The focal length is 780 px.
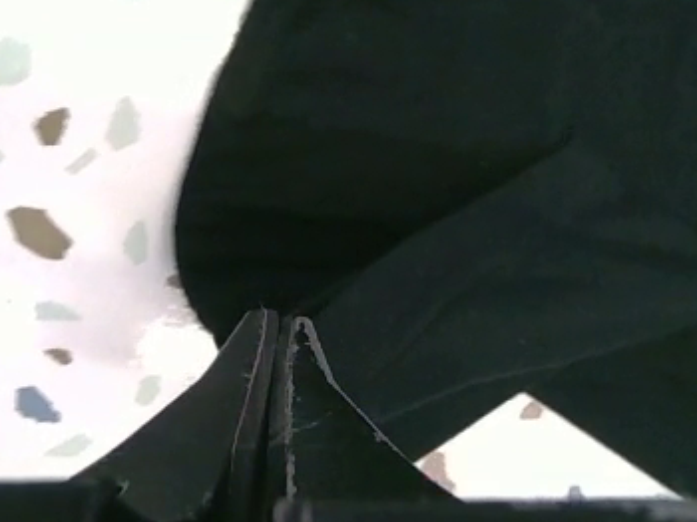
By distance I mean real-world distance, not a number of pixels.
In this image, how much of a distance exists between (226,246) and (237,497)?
0.18 meters

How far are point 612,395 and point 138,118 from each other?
20.5 cm

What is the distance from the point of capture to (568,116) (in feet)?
0.91

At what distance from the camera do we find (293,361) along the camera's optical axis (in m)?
0.12

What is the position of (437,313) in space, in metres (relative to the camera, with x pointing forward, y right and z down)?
(0.273, 0.030, 0.018)

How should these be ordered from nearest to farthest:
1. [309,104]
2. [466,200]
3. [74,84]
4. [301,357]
[301,357], [74,84], [309,104], [466,200]

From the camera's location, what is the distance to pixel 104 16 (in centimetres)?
23.0

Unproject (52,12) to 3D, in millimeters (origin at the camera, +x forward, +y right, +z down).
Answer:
(225, -89, -75)

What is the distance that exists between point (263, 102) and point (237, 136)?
0.045 feet

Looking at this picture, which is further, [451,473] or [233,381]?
[451,473]

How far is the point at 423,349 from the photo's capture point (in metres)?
0.27

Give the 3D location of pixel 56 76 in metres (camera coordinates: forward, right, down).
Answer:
(0.229, -0.089, -0.056)

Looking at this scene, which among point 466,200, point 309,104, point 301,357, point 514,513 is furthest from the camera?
point 466,200

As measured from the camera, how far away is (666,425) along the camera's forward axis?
316 millimetres

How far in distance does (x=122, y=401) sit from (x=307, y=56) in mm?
127

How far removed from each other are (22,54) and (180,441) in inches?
7.06

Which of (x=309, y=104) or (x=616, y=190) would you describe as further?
(x=616, y=190)

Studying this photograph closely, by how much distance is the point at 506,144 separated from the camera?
274 millimetres

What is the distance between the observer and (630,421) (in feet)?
1.02

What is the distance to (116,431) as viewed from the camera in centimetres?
25.6

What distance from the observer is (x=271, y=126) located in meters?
0.25

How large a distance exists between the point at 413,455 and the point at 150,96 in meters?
0.16

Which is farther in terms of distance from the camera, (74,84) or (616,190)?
(616,190)
